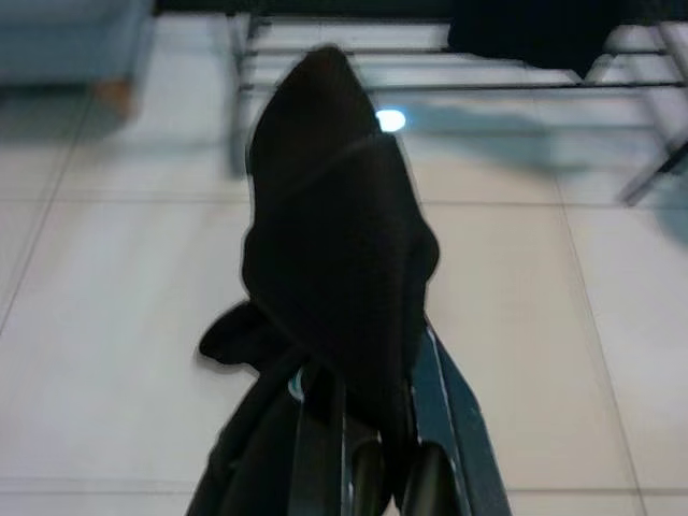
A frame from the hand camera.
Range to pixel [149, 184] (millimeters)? 895 mm.
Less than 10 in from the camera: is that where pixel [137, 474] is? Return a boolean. False
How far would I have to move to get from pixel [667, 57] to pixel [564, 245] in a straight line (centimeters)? 55.3 cm.
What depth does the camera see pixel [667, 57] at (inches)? 39.9 in.
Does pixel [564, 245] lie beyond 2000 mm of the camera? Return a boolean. False
